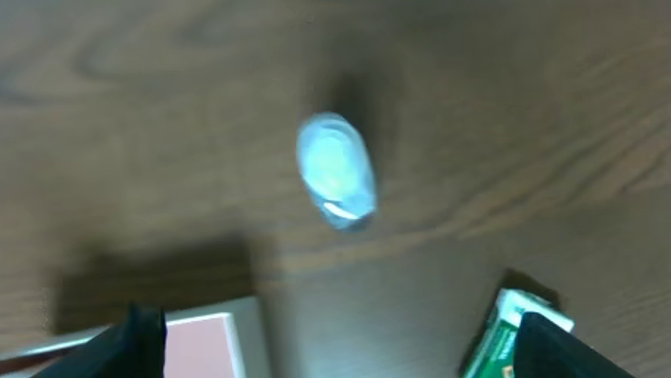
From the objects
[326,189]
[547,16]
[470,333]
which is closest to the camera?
[326,189]

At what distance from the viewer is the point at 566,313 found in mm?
395

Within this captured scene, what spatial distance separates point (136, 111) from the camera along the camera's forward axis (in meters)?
0.437

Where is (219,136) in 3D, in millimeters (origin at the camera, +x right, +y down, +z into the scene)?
(-105, -48, 430)

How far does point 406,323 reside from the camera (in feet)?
1.319

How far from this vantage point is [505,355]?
0.366 m

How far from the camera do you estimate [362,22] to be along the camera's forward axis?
0.434 m

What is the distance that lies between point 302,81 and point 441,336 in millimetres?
254

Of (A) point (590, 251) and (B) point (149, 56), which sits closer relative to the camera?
(A) point (590, 251)

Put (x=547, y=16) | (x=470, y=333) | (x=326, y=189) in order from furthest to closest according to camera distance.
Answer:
(x=547, y=16), (x=470, y=333), (x=326, y=189)

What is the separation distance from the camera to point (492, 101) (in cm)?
41.9

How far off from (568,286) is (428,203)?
0.444ft

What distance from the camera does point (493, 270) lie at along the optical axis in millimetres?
403

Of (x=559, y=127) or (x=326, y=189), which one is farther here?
(x=559, y=127)

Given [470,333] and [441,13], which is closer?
[470,333]

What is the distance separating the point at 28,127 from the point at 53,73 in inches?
2.20

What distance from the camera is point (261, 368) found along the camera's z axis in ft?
1.224

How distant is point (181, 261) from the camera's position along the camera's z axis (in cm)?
41.9

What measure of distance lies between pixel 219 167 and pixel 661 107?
0.395 m

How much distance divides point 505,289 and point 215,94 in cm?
30.4

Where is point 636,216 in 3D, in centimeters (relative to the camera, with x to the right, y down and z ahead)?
(25.7, 2.3, 40.0)

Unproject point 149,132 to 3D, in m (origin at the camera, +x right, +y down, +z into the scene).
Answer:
(-0.171, -0.053, 0.434)

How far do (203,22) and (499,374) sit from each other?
39.8 cm
